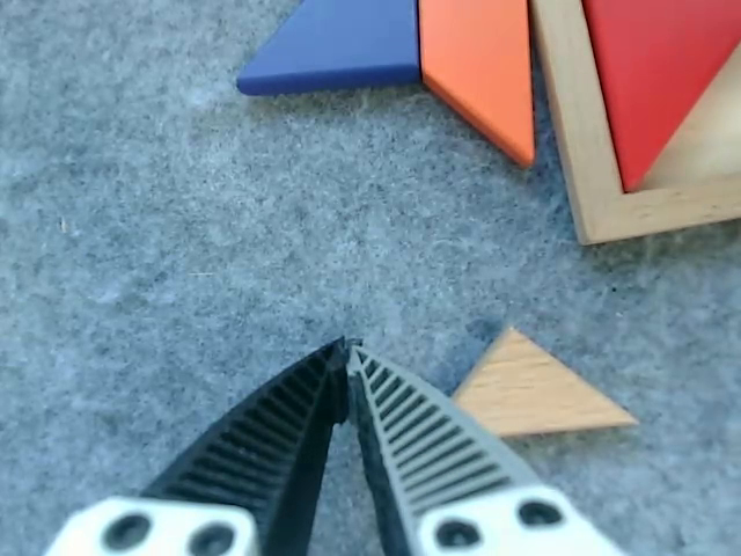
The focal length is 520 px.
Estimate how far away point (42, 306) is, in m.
0.139
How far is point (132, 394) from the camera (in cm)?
13.4
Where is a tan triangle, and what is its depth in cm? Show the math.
Pixel: (532, 393)
Opposite edges: (524, 435), (572, 370)
Size in pixels = sqrt((572 - 524)^2 + (435 - 370)^2) = 81 px
Actual size ≈ 1.7 cm
Depth = focal length * actual size / size in pixels = 520 * 1.7 / 81 = 10.9 cm
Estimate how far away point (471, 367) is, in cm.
12.4
